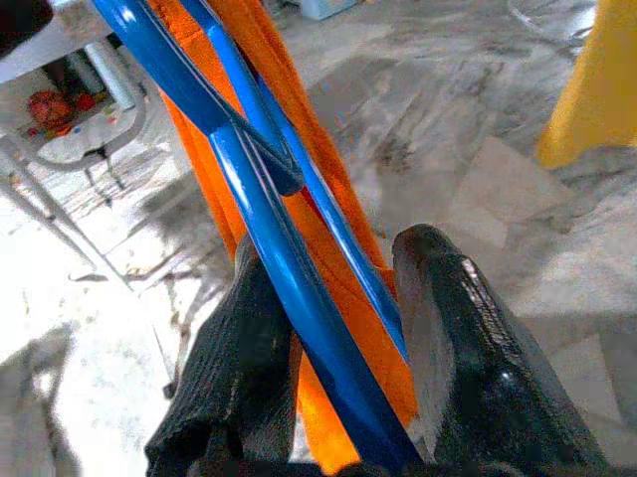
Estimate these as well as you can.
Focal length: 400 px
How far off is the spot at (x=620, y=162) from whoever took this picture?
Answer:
1.035 metres
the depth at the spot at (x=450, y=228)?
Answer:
1.017 metres
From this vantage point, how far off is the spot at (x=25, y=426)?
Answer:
0.931 metres
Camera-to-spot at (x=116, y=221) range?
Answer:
1.347 metres
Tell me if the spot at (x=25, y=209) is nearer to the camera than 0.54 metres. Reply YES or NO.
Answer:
NO
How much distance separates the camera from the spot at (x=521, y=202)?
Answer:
1.024 metres
